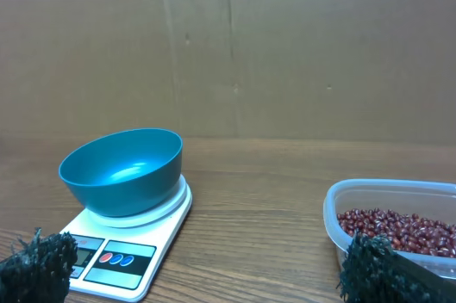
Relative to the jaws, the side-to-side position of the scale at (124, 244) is 10.9 centimetres left.
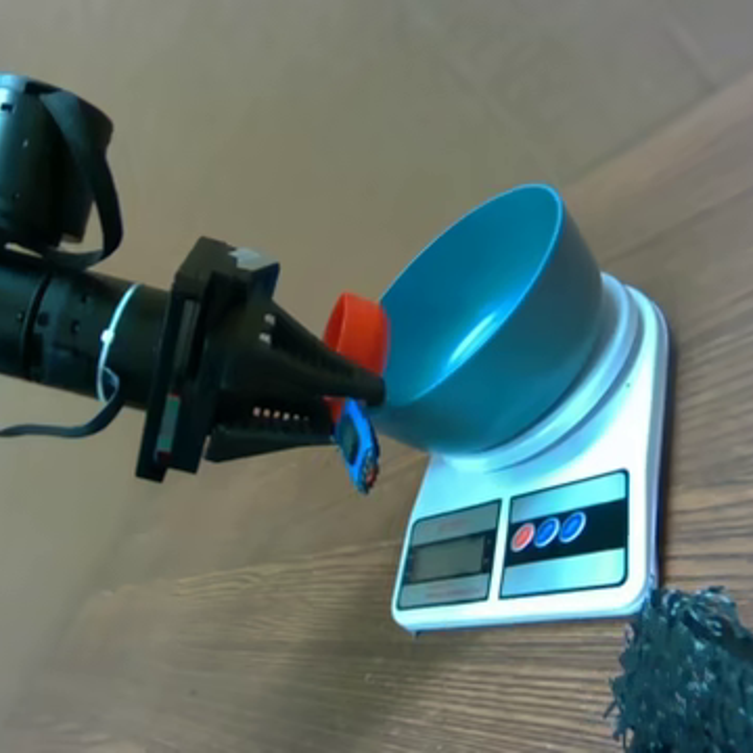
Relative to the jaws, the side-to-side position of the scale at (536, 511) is 11.2 centimetres right.
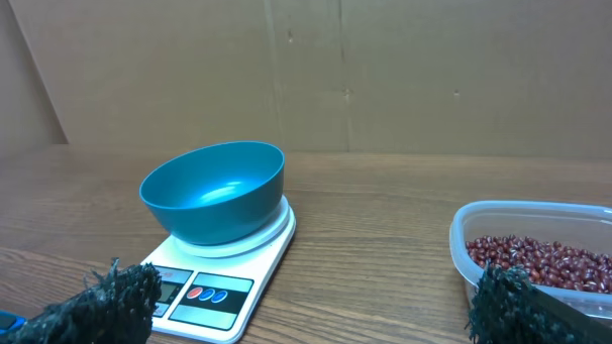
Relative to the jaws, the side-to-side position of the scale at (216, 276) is 10.9 centimetres left.
